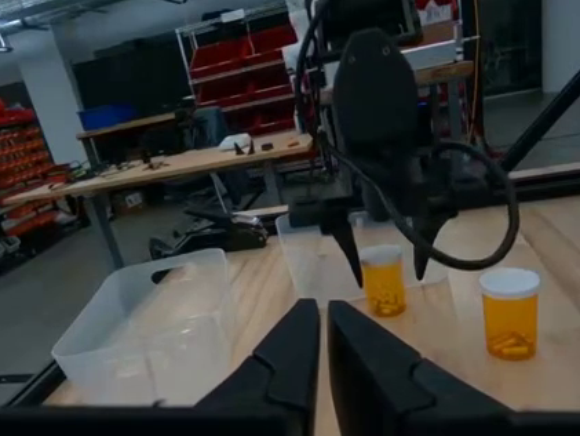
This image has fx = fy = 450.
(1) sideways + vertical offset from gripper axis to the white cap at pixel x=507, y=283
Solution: 16.8cm right, then 9.6cm down
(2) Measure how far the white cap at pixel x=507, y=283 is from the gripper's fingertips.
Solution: around 30.4cm
